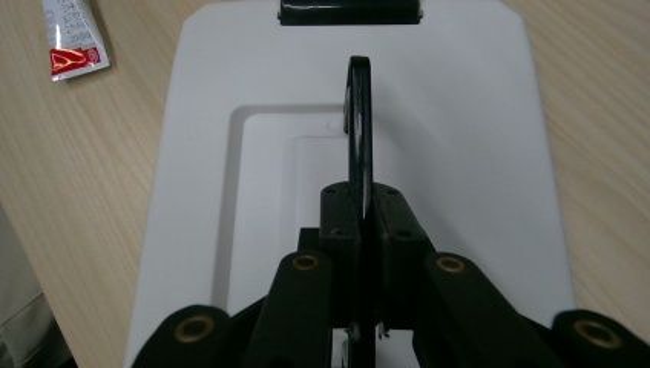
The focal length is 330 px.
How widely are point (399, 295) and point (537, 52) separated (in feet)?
0.593

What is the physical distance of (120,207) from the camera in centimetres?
18.4

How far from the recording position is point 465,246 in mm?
140

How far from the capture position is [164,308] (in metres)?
0.137

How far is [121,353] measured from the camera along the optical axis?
166 millimetres

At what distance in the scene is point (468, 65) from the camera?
15.7cm

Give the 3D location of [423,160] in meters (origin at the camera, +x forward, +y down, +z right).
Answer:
(0.142, -0.010, 0.042)

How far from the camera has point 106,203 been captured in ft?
0.607

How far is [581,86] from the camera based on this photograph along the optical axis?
179 millimetres

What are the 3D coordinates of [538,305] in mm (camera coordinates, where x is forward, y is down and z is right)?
(129, 48, 84)

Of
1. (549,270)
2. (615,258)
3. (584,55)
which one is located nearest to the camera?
(549,270)

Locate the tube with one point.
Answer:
(72, 39)

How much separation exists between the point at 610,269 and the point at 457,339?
0.153 metres

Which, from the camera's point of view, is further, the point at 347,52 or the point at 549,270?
the point at 347,52

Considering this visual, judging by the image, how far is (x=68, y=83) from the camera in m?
0.205

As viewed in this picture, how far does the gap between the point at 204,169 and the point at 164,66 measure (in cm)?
8.9

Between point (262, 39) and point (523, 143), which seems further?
point (262, 39)

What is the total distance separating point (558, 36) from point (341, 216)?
0.188 metres
